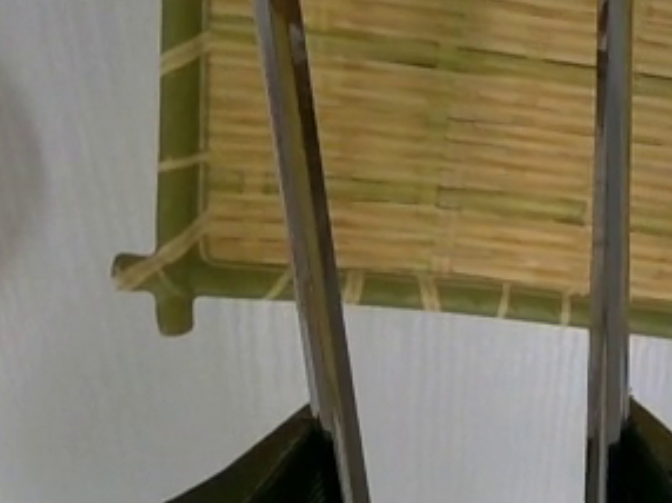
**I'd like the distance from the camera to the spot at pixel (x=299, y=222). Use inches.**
Looks like 8.9in.

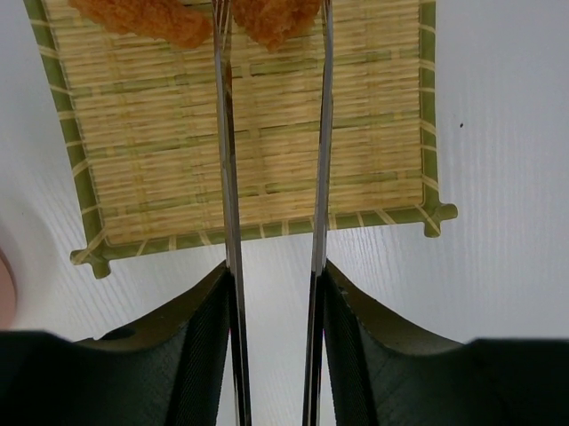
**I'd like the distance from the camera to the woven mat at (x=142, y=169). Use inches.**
Looks like 8.0in.

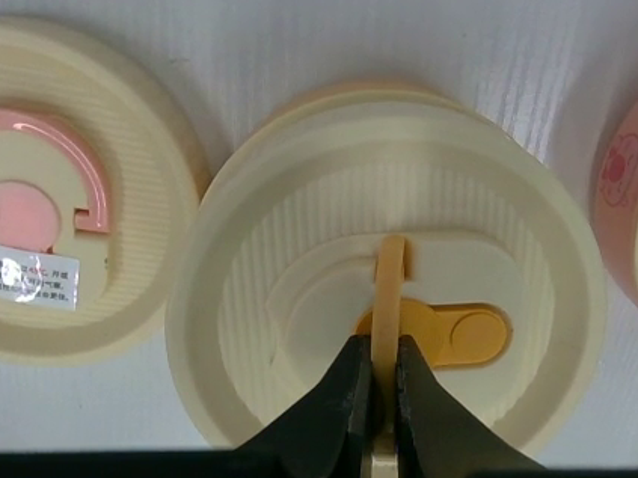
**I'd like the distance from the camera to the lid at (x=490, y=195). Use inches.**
Looks like 5.7in.

